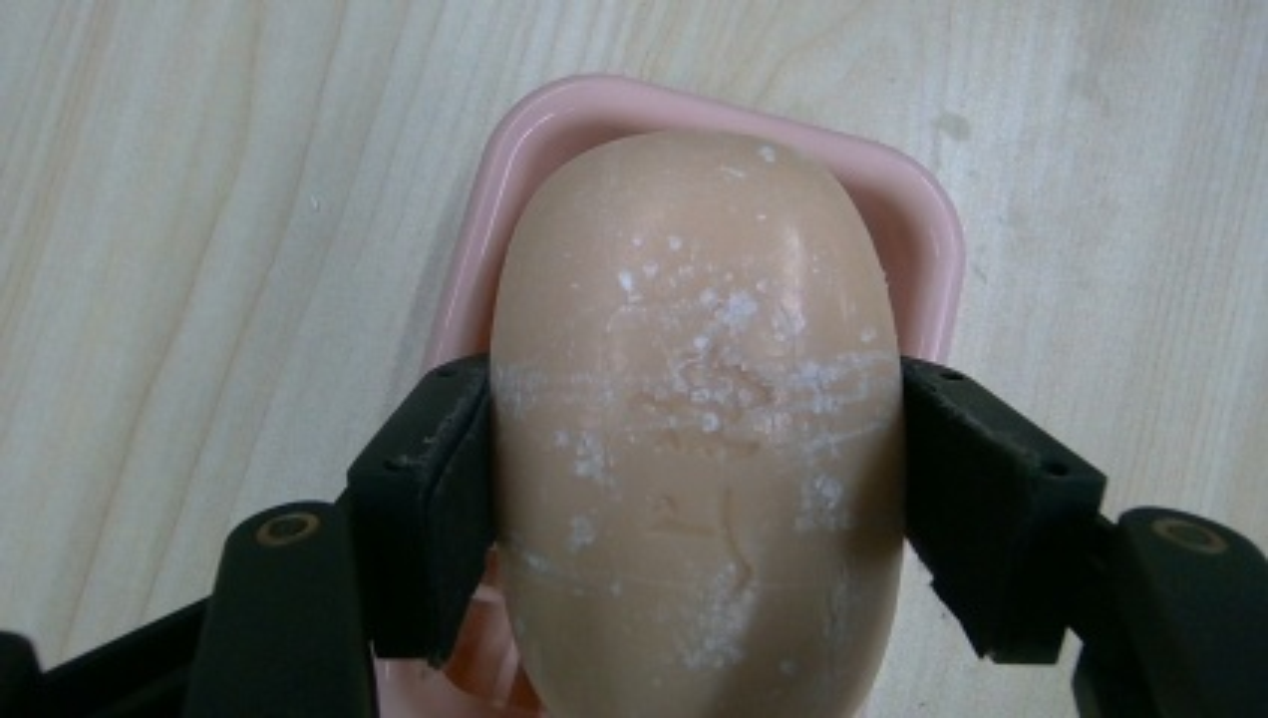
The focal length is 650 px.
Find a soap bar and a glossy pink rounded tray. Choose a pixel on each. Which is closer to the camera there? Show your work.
Soap bar: at (692, 354), depth ≈ 7.3 cm
Glossy pink rounded tray: at (593, 109), depth ≈ 11.4 cm
Depths: 7.3 < 11.4
Answer: soap bar
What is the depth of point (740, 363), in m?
0.073
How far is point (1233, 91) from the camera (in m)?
0.146
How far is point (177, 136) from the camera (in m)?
0.142
